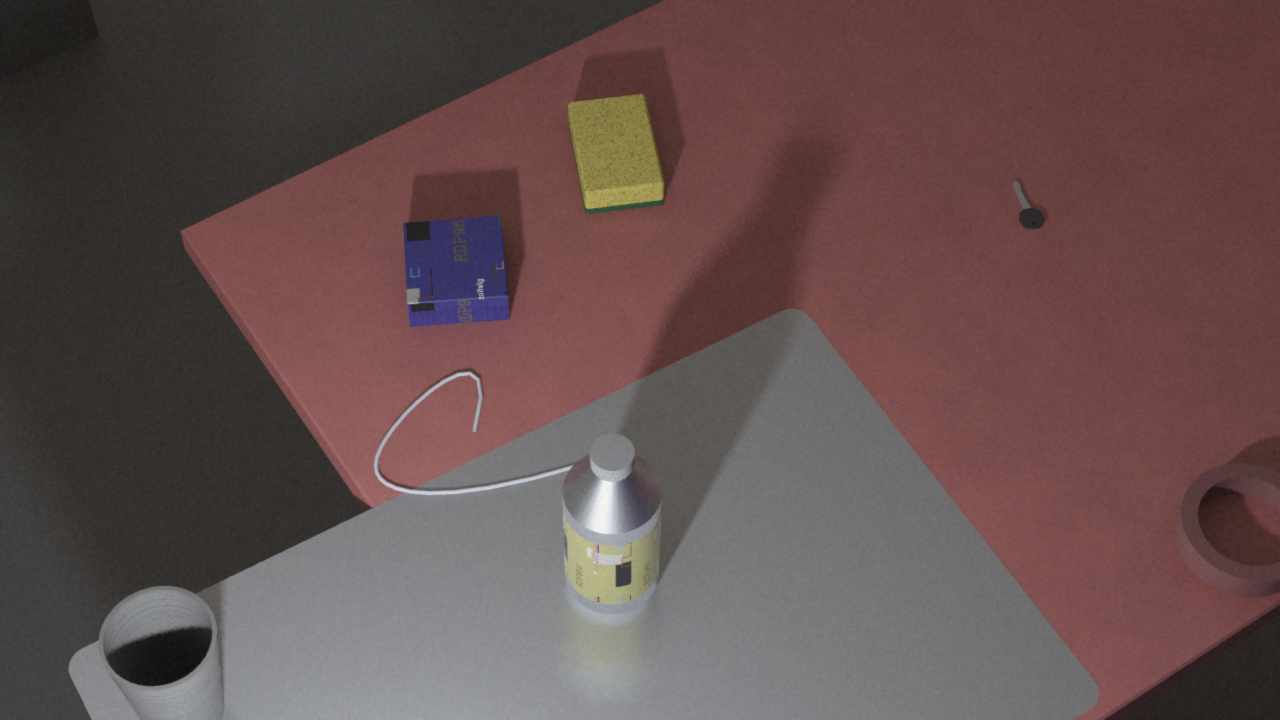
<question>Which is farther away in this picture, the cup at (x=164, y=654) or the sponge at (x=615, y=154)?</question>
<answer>The sponge</answer>
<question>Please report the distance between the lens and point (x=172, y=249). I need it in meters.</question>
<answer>2.92 m</answer>
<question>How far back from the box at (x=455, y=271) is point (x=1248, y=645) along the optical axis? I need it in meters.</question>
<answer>0.86 m</answer>
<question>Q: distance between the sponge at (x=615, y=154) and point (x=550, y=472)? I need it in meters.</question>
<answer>0.30 m</answer>
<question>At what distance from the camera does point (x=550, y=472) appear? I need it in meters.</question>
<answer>1.67 m</answer>
